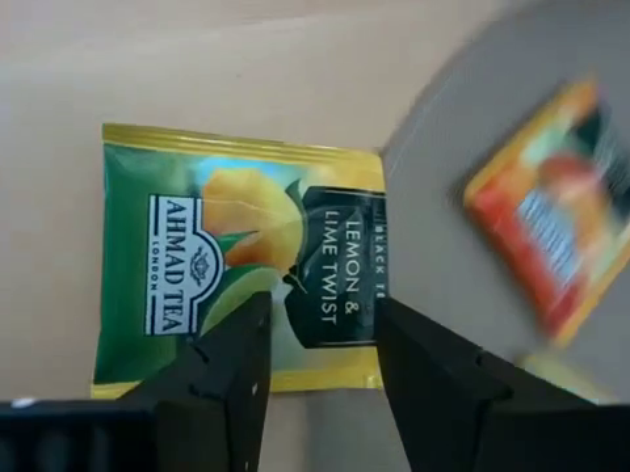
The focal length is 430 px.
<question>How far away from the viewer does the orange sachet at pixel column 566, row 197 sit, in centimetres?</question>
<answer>12.4</answer>
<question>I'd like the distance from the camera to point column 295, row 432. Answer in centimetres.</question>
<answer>9.5</answer>
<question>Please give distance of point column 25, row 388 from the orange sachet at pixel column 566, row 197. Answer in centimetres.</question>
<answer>14.2</answer>
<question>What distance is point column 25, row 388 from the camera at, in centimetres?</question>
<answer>8.0</answer>
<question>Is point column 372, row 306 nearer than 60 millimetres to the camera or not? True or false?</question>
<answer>False</answer>
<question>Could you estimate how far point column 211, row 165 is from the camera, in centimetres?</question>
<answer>8.9</answer>
